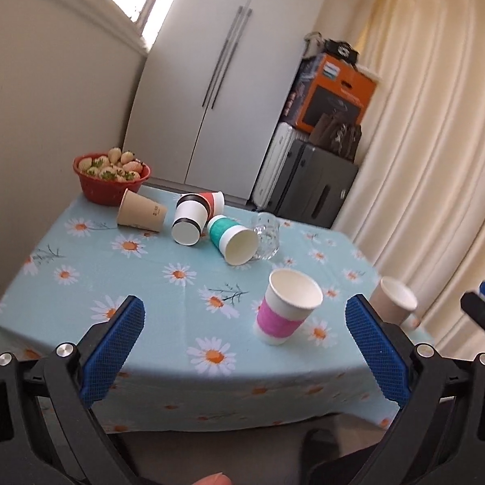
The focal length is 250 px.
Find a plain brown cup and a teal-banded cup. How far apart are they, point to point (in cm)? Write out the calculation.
Plain brown cup: at (141, 211), depth: about 42.9 cm
Teal-banded cup: at (233, 238), depth: about 43.8 cm
Offset in the image plane: about 17.4 cm
Depth offset = 43.8 - 42.9 = 0.9 cm
Distance = sqrt(offset in the image plane^2 + depth offset^2) = sqrt(17.4^2 + 0.9^2) = 17.4 cm
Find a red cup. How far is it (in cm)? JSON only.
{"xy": [213, 199], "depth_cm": 54.7}
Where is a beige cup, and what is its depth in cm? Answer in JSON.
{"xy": [394, 300], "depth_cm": 40.4}
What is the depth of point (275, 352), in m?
0.315
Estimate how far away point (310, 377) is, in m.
0.300
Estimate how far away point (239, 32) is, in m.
1.305
